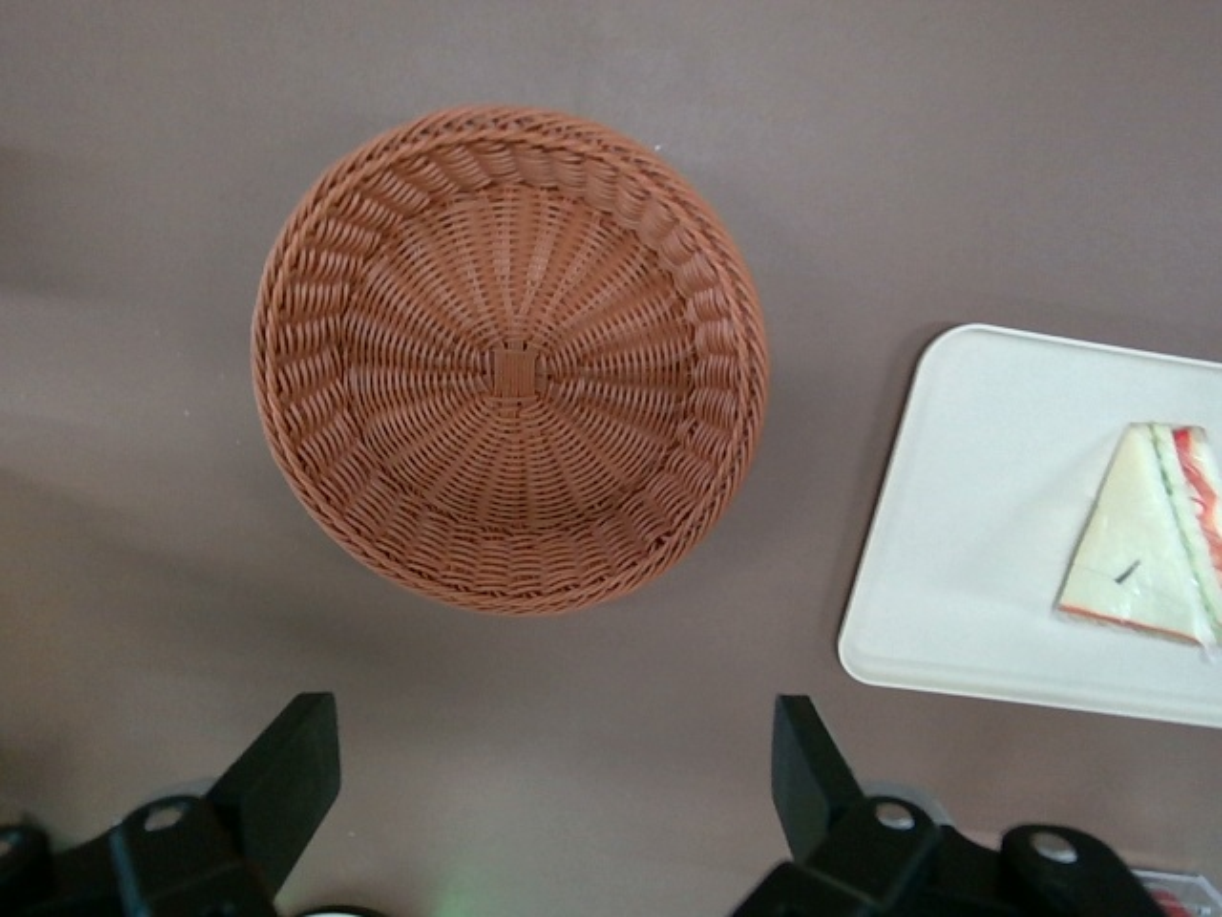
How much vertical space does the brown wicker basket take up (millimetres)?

60 mm

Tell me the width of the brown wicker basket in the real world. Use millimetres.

286 mm

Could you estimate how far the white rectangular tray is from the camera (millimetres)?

490 mm

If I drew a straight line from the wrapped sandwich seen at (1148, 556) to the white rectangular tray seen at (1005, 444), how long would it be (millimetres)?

142 mm

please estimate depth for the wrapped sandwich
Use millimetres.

517 mm

